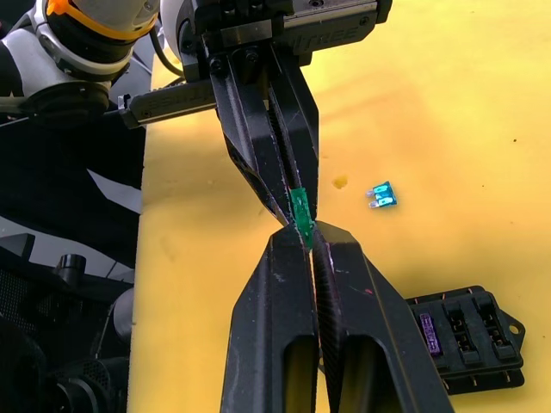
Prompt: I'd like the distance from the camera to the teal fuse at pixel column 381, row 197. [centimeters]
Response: About 23.5 centimeters

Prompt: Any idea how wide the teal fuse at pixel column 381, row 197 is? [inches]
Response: About 0.7 inches

